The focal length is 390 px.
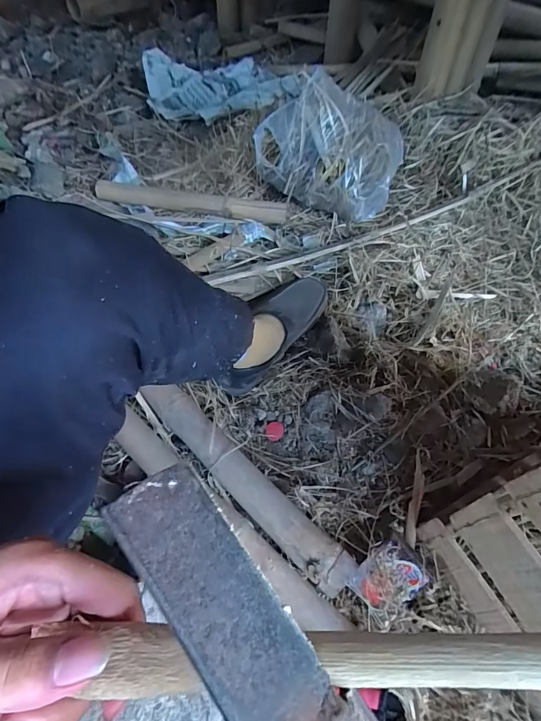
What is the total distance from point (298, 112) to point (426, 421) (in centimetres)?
63.3

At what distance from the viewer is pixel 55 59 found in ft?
4.239

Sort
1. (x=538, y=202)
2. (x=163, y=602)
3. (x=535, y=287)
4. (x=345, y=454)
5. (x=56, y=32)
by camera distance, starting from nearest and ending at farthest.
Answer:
(x=163, y=602) → (x=345, y=454) → (x=535, y=287) → (x=538, y=202) → (x=56, y=32)

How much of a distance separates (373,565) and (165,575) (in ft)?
1.486

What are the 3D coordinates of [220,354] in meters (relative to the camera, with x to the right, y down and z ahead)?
(-0.057, -0.006, 0.448)

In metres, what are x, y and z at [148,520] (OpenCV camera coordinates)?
(-0.040, 0.052, 0.129)

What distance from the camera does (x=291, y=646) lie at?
5.03 inches

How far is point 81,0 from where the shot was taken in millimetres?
1446

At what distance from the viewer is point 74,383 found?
228mm

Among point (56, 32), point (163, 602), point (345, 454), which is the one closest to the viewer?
point (163, 602)

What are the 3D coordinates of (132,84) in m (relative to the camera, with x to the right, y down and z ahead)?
(-0.431, -0.860, 1.226)

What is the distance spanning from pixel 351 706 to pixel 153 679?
2.82 inches

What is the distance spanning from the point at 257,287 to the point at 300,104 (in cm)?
36.2

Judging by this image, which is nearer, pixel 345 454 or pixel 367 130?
pixel 345 454

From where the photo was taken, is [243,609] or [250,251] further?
[250,251]

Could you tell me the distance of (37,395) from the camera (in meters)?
0.219

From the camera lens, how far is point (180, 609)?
4.62 inches

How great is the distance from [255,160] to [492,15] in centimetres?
72.3

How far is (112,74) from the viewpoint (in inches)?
49.38

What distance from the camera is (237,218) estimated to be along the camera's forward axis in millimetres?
866

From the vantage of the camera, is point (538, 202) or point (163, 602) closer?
point (163, 602)

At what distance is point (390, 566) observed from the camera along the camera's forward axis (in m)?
0.498

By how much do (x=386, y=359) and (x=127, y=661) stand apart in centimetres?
61.9
